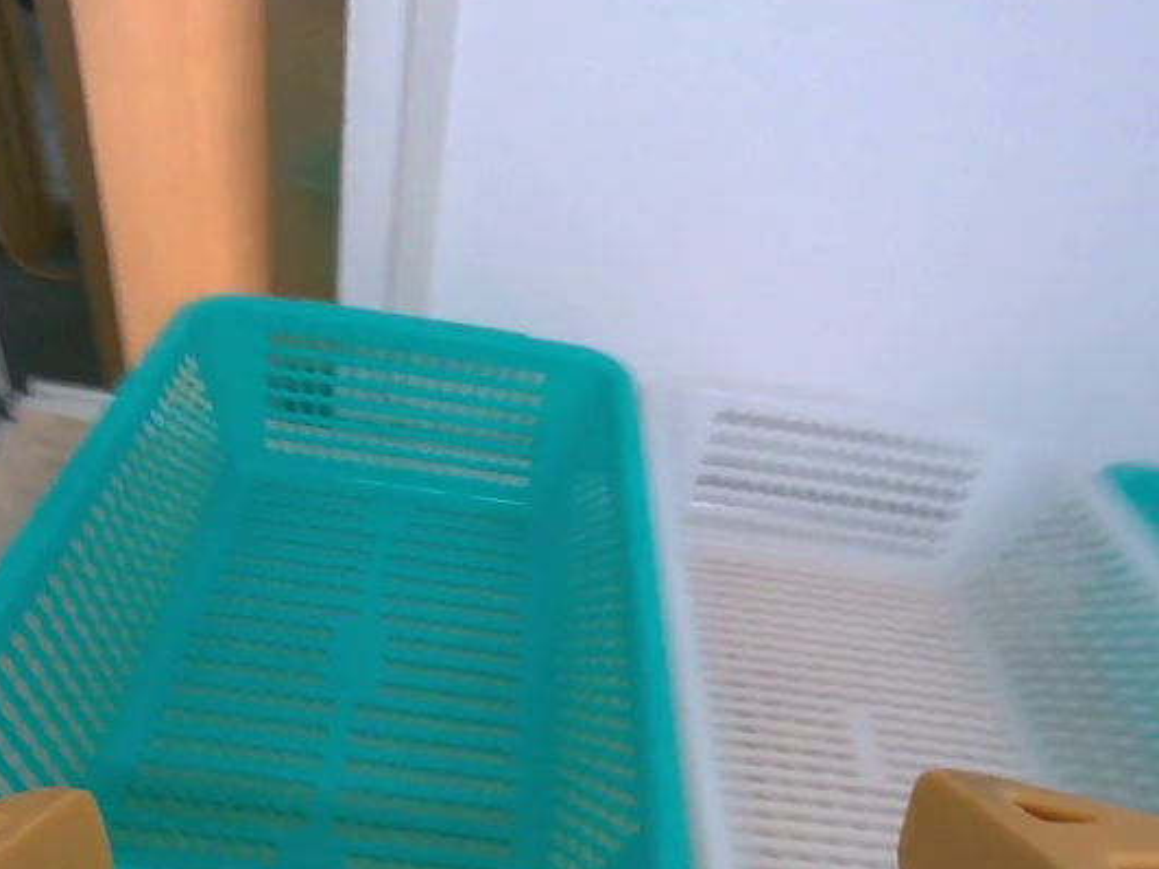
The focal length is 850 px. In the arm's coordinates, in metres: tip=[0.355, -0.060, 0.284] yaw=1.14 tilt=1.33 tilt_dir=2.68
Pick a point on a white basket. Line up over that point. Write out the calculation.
White basket: at (847, 710)
Going straight down, the gripper lands: below the picture
Gap right in the picture ≈ 0.230 m
Gap up in the picture ≈ 0.229 m
Picture right, in the arm's axes = (cos(yaw), sin(yaw)) = (cos(1.14), sin(1.14)) = (0.418, 0.909)
Picture up, in the arm's axes = (-sin(yaw), cos(yaw)) = (-0.909, 0.418)
Move = gap right · picture right + gap up · picture up = 0.230 · (0.418, 0.909) + 0.229 · (-0.909, 0.418) = (-0.112, 0.305) m
Goal = tip + move = (0.355, -0.060) + (-0.112, 0.305) = (0.243, 0.245) m
Distance to move = √((-0.112)² + 0.305²) = 0.325 m
Lined up before the move (within 0.02 m)? 0.325 ≥ 0.02, so no
